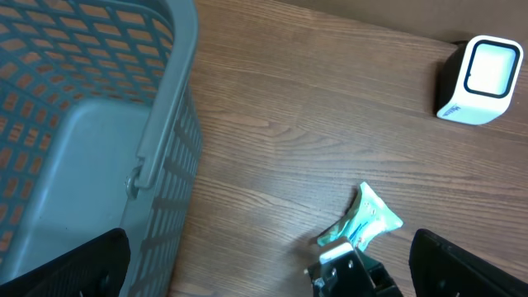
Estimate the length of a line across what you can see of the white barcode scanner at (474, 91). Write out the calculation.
True size ≈ 14.1 cm
Endpoints: (467, 123), (488, 36)
Size in the image = √((488 − 467)² + (123 − 36)²) = 89 px
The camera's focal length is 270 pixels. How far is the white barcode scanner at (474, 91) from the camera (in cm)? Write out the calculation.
Distance = focal length × true size / size in the image = 270 × 14.1 / 89 = 42.8 cm
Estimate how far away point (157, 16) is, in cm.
23.4
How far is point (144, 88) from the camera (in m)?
0.41
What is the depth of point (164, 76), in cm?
18.6
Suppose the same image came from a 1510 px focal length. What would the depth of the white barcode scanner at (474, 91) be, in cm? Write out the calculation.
Distance = focal length × true size / size in the image = 1510 × 14.1 / 89 = 239.2 cm
